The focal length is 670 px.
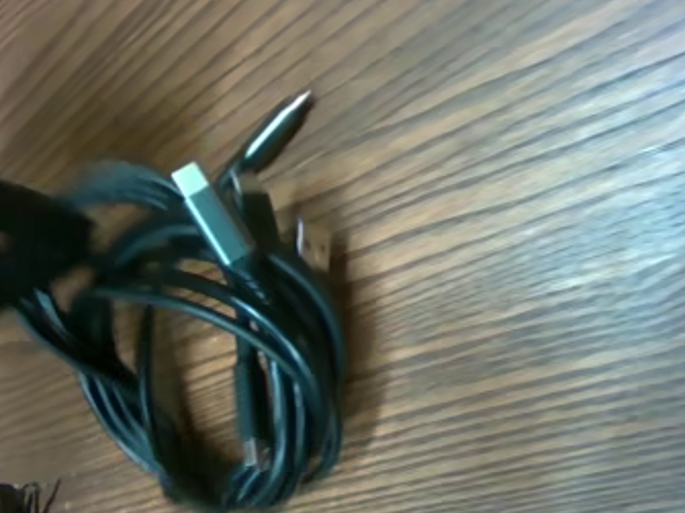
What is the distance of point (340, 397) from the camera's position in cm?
21.6

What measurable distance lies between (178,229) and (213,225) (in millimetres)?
22

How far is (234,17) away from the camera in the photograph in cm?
24.5

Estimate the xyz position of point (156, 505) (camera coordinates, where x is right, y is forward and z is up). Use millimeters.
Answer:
(-74, 264, -100)

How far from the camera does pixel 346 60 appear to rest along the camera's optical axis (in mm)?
222

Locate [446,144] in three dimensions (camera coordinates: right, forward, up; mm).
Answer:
(32, 205, 34)

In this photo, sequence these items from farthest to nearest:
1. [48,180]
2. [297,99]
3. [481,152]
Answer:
[48,180] > [297,99] > [481,152]

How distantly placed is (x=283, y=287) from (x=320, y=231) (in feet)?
0.099

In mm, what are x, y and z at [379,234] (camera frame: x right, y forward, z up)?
(12, 216, 7)

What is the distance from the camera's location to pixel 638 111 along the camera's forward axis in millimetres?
178

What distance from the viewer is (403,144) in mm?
212

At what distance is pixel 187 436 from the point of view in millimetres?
256

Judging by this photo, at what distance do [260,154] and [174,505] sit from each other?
5.52 inches

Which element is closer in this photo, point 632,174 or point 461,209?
point 632,174

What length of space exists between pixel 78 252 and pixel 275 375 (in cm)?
7.5

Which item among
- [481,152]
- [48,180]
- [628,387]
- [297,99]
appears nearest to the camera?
[628,387]

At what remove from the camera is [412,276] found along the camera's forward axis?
0.690 ft

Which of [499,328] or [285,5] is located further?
[285,5]

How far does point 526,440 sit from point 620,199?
0.245 ft

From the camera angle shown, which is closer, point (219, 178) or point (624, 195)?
point (624, 195)

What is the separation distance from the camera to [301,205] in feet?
0.756

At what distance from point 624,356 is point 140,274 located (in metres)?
0.153

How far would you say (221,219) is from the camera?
0.197 metres
